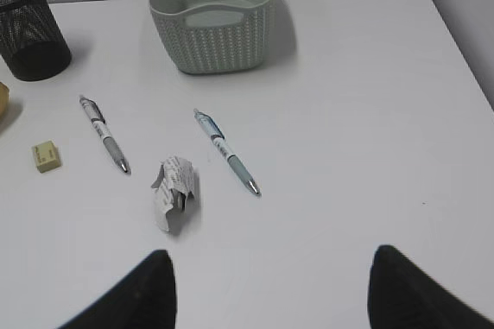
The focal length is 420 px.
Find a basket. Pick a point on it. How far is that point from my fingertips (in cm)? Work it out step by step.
Where the fingertips would meet: pixel (273, 280), depth: about 12.1 cm
Basket: pixel (212, 36), depth: about 48.7 cm
Ahead = object depth - fingertip depth = 48.7 - 12.1 = 36.6 cm
Right of the fingertips: about -7.4 cm
Down from the fingertips: about -20.2 cm
Distance = sqrt(ahead^2 + right^2 + down^2) = sqrt(36.6^2 + (-7.4)^2 + (-20.2)^2) = 42.5 cm
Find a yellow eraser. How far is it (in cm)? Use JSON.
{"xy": [47, 157], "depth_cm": 44.7}
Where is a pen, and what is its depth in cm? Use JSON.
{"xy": [205, 121], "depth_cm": 48.1}
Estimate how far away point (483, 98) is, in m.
0.497
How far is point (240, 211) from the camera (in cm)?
40.9
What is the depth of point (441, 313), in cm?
8.4
